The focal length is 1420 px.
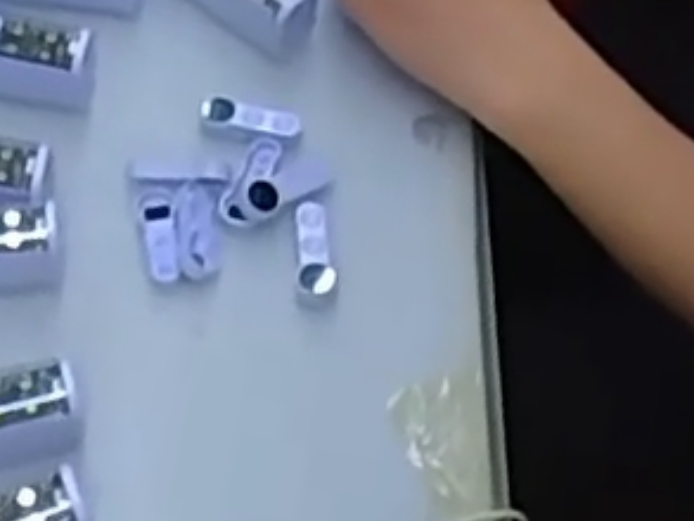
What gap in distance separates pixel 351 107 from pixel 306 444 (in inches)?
7.06

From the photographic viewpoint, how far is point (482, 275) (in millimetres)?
668

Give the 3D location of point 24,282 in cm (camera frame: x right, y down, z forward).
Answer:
(-14.5, 1.0, 63.5)

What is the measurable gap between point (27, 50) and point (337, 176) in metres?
0.162

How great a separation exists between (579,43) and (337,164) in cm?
12.6

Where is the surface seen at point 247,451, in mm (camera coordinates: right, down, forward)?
(-43, 83, 614)

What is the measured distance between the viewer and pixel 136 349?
24.81 inches

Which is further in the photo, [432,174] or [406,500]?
[432,174]

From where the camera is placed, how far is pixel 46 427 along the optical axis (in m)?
0.580

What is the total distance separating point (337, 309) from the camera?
0.641m

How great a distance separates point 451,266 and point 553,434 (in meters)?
0.190

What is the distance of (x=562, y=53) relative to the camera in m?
0.656

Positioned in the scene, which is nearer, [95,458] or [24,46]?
[95,458]

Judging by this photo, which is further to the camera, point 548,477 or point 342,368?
point 548,477

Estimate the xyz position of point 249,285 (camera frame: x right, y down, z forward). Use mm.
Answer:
(-44, 11, 646)

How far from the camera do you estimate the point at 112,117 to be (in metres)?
0.685

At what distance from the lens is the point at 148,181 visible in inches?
26.32

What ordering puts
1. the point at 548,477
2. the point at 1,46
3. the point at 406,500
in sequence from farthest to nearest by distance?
the point at 548,477
the point at 1,46
the point at 406,500

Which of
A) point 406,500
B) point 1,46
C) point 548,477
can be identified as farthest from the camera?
point 548,477

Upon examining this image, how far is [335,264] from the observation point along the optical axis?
65.1 cm

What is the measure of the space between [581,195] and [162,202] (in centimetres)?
19.6

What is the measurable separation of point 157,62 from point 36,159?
9.9 cm

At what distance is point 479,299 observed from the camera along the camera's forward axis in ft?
2.155
